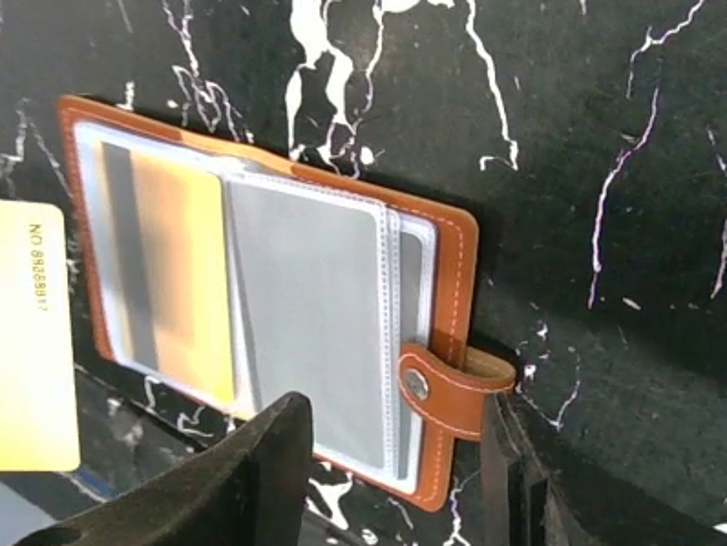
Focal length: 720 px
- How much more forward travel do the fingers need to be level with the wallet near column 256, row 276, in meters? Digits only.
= 0.07
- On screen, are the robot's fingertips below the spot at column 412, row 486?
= no
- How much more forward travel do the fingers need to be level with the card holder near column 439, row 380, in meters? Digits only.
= 0.03
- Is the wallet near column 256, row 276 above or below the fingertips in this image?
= above
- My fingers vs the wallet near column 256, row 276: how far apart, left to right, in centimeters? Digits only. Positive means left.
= 4
